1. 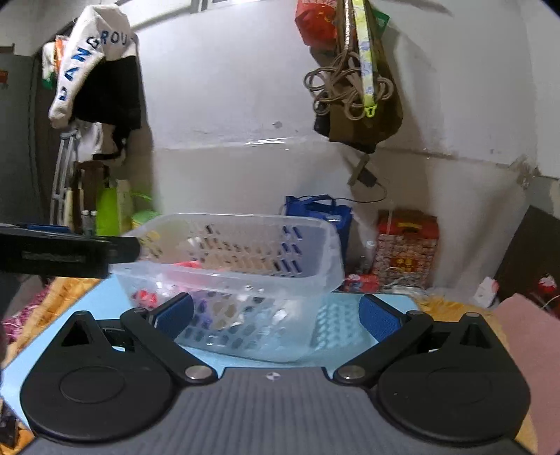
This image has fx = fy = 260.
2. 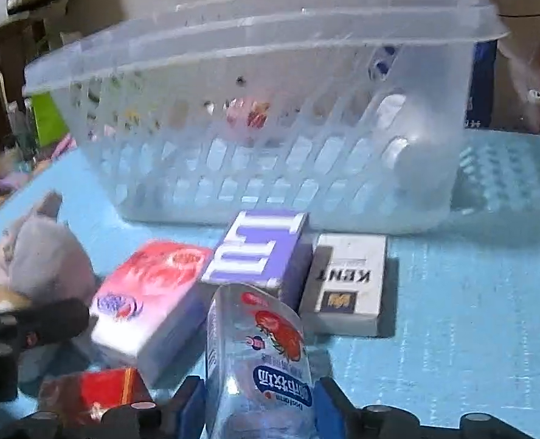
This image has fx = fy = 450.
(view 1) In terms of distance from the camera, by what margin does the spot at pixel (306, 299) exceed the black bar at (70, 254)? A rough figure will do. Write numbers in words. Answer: Fourteen centimetres
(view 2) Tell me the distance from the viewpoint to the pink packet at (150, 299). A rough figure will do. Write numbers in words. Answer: Twenty centimetres
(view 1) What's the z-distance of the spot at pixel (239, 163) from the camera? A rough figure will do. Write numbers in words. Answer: One hundred three centimetres
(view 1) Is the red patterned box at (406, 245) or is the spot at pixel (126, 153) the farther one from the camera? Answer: The spot at pixel (126, 153)
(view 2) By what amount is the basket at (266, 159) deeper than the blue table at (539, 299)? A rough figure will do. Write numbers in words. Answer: Five centimetres
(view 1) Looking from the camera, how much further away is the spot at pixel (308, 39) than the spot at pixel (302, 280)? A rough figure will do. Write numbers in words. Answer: Forty-nine centimetres
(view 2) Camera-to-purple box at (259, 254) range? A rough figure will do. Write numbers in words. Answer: Nineteen centimetres
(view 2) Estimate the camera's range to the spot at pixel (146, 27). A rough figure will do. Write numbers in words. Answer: Thirty-seven centimetres
